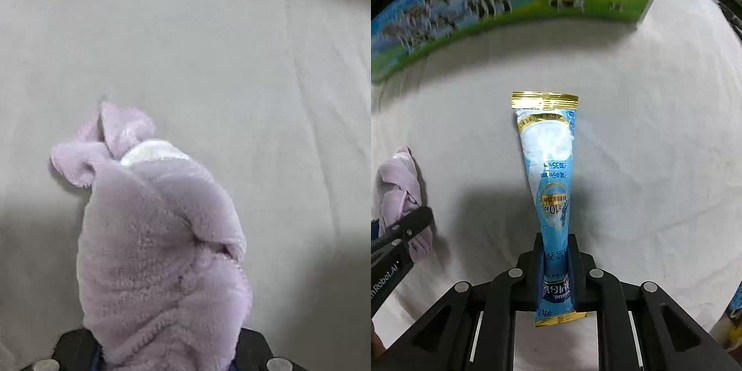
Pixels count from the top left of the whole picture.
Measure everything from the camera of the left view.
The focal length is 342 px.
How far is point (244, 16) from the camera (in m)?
0.164
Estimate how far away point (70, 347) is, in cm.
8.6
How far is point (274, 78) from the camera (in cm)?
16.8
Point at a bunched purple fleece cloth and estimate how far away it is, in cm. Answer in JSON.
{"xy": [160, 257], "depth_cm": 8.7}
